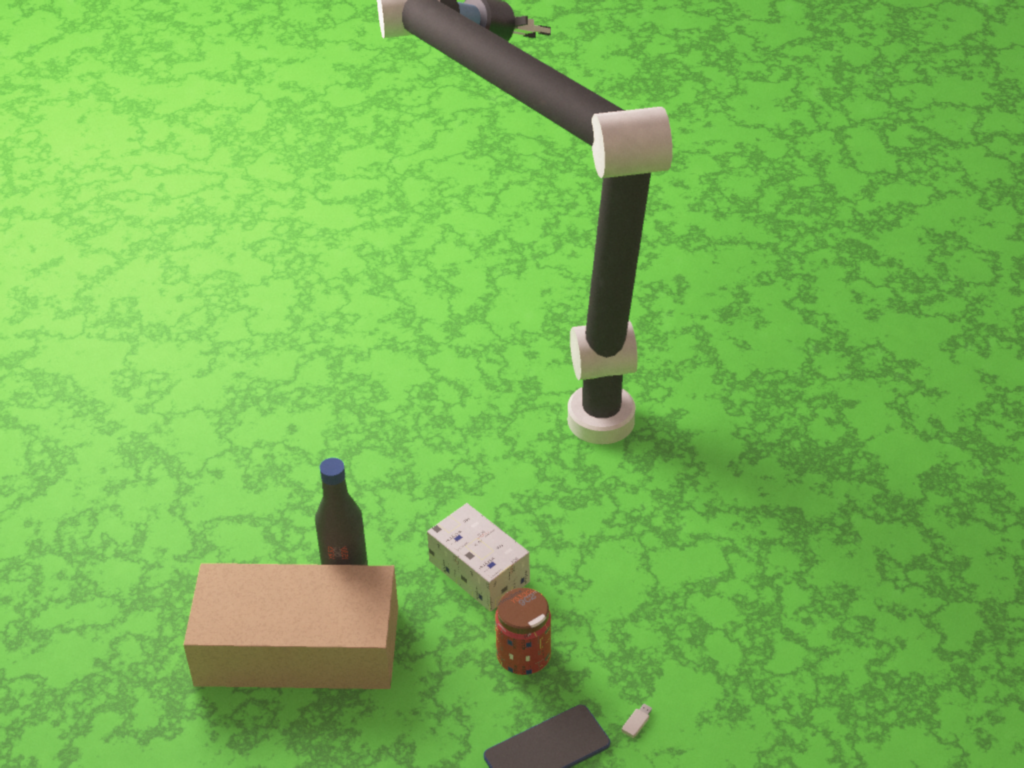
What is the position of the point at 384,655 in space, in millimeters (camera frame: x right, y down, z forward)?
(-154, 328, 1983)

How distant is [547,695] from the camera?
79.62 inches

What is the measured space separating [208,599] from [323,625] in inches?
5.97

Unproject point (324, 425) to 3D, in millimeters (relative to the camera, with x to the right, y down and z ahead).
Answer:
(-270, 60, 2363)

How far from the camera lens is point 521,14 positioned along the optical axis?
315.1 cm

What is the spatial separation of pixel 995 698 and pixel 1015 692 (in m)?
0.028

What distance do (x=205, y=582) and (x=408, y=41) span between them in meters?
1.383

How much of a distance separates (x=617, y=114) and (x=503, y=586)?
2.056 ft

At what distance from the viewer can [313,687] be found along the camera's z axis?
6.670 ft

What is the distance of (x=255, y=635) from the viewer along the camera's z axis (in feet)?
6.523

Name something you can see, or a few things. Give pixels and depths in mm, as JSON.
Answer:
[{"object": "USB stick", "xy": [637, 721], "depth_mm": 1985}, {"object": "box", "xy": [478, 556], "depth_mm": 2104}]

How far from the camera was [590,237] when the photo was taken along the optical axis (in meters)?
2.662

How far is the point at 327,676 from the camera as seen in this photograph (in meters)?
2.016

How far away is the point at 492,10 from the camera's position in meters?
2.307

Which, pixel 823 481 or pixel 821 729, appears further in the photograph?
pixel 823 481

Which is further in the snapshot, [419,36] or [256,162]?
[256,162]

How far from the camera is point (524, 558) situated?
2.108 m
